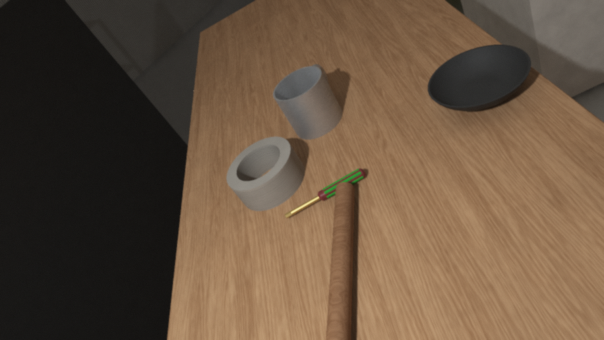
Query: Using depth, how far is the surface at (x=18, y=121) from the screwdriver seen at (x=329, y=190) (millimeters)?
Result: 723 mm
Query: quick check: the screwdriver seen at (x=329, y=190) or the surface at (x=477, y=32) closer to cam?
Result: The screwdriver seen at (x=329, y=190)
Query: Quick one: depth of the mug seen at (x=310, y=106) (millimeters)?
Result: 706 mm
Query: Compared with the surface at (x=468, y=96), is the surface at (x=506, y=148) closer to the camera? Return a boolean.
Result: True
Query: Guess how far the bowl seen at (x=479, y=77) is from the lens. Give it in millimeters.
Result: 653 mm
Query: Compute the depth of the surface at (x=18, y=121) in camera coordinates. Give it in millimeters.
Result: 947 mm
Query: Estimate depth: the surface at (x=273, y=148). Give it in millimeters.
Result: 707 mm
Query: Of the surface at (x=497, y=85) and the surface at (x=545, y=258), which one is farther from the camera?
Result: The surface at (x=497, y=85)
